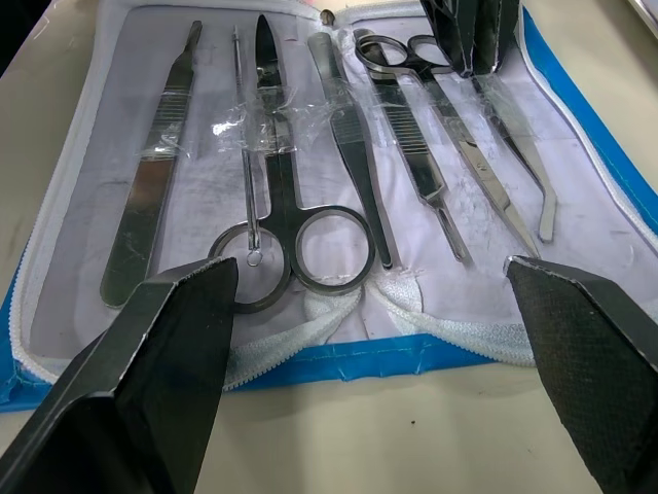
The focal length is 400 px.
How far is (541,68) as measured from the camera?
0.15m

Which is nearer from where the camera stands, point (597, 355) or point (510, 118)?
point (597, 355)

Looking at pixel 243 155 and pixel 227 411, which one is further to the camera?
pixel 243 155

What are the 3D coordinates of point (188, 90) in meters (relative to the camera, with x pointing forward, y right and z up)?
(0.145, -0.050, 0.054)

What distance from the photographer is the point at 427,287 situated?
98 millimetres

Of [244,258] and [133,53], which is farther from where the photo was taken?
[133,53]

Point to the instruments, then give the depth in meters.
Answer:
[282, 185], 0.121 meters

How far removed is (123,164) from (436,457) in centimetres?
11.9

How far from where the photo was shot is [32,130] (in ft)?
0.45

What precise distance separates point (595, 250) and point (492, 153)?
0.138 feet

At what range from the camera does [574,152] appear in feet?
0.41

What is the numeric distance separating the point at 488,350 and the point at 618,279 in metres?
0.04

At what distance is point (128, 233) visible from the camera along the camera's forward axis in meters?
0.11

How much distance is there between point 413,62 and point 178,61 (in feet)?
0.30

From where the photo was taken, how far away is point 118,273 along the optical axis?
103 mm

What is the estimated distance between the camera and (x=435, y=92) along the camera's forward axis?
0.15m

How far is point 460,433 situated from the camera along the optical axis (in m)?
0.08

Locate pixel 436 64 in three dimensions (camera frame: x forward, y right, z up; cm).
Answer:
(15.6, 4.1, 6.8)
